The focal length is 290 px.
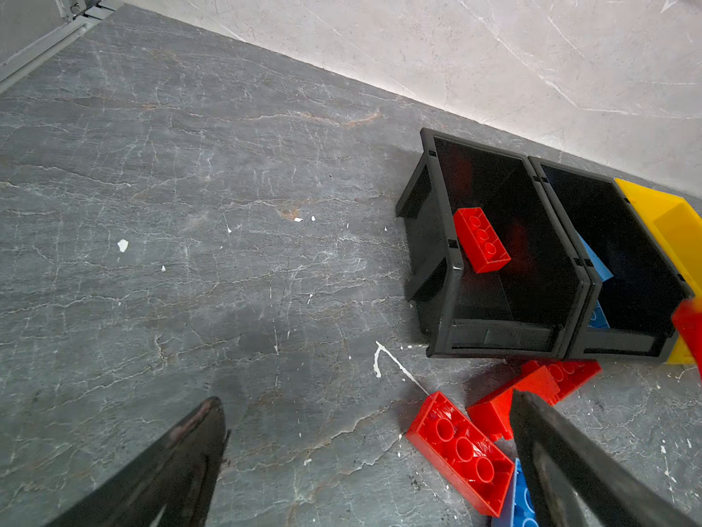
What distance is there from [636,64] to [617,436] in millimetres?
504

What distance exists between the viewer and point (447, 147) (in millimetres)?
266

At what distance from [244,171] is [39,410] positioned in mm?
206

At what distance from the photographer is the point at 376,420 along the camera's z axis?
207 mm

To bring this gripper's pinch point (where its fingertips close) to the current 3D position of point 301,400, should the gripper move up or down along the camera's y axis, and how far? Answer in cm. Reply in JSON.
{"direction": "down", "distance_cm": 3.8}

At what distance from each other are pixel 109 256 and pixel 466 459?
275 mm

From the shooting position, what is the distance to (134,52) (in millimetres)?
342

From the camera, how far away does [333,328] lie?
233 mm

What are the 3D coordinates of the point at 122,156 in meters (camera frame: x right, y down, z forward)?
(-0.198, -0.088, 0.269)

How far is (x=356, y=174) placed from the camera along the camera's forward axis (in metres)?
0.33

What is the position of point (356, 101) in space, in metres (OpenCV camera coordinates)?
(0.008, -0.211, 0.402)

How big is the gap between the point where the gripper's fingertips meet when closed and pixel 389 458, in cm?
12.7

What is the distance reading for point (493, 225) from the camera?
0.31m

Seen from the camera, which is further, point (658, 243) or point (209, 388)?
point (658, 243)

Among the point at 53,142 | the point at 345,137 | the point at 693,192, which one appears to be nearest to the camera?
the point at 53,142

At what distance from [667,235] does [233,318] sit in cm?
50.3

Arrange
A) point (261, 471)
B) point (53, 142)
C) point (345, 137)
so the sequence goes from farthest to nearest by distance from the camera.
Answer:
point (345, 137)
point (53, 142)
point (261, 471)

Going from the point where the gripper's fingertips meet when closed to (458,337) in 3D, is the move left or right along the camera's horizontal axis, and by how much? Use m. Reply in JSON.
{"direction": "right", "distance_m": 0.071}

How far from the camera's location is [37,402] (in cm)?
17.6

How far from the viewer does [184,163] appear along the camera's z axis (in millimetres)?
281

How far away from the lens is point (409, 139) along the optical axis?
0.39 meters

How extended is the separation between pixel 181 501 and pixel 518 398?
0.329 feet

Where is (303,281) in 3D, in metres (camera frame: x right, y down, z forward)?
(-0.038, 0.013, 0.247)

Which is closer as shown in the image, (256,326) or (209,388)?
(209,388)

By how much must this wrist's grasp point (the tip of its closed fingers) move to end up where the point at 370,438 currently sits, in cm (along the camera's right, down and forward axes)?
(0.7, 6.2, 10.5)

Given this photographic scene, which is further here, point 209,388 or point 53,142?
point 53,142

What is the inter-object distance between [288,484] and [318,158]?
0.27 metres
